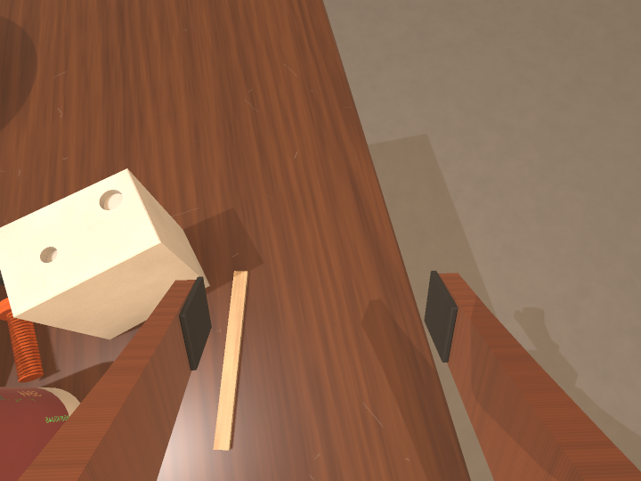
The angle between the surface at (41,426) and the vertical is 0°.
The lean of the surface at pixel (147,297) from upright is 0°.
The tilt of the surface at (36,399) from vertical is 0°.
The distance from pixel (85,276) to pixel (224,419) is 4.2 inches.
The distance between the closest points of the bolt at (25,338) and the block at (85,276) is 1.1 inches.
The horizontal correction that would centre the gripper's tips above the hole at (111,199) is 4.5 inches.
